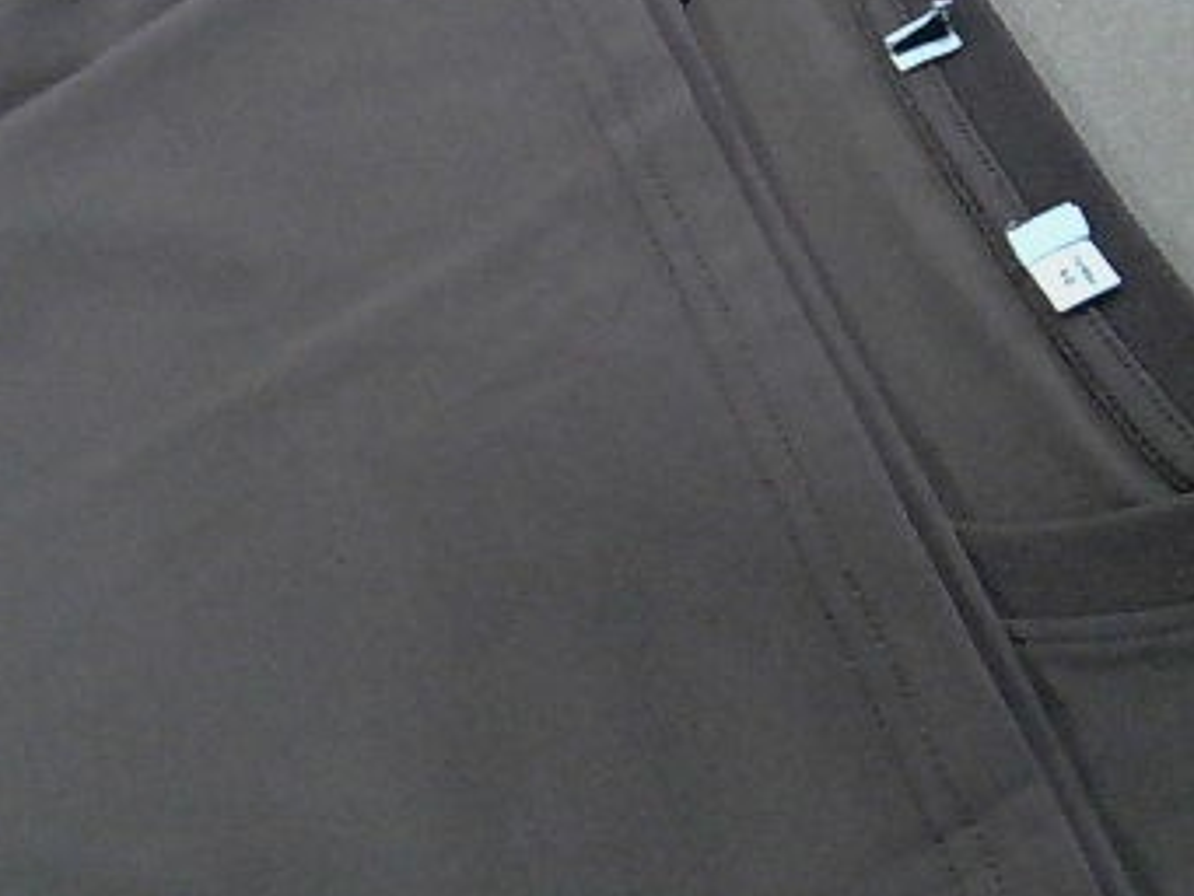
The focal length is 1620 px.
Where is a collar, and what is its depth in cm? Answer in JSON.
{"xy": [1178, 421], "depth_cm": 27.1}
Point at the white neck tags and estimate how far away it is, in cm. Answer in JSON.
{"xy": [1055, 253], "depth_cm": 28.9}
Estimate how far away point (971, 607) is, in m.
0.275
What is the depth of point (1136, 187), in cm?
28.9
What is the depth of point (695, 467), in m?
0.304
